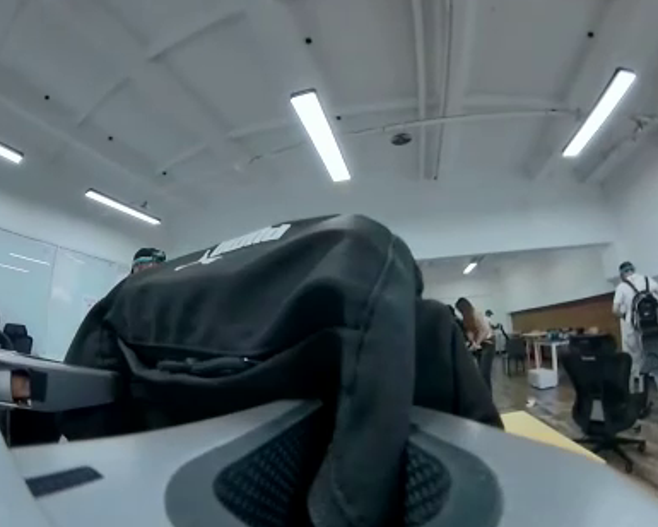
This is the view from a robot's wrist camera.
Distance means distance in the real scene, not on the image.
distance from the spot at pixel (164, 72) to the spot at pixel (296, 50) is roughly 1.46 metres
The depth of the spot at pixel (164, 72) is 2.17 metres.
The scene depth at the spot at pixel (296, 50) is 2.08 metres.
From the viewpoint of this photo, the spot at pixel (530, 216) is 3.12 metres away.
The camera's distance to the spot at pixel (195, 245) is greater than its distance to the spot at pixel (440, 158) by 1.32 metres.
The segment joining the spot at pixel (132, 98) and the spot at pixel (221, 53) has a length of 1.34 metres.
